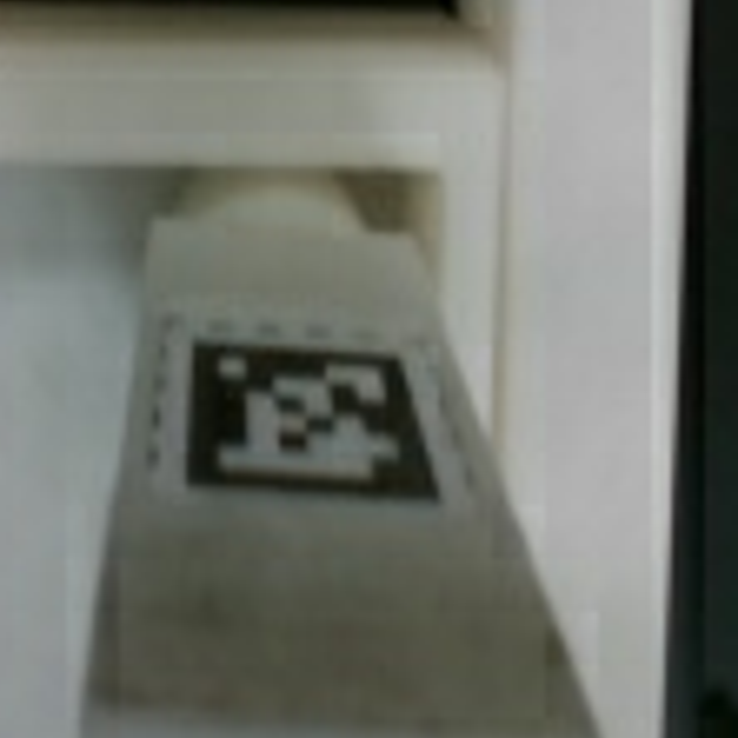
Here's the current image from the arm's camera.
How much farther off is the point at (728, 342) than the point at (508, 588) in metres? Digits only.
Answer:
0.083
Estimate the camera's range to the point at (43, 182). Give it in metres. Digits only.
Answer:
0.141
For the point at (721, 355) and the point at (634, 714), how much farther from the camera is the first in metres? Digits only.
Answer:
0.024
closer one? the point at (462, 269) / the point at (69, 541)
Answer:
point at (462, 269)
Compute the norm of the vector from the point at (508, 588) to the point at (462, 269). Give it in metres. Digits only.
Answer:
0.048
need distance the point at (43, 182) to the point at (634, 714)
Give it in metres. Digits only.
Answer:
0.087
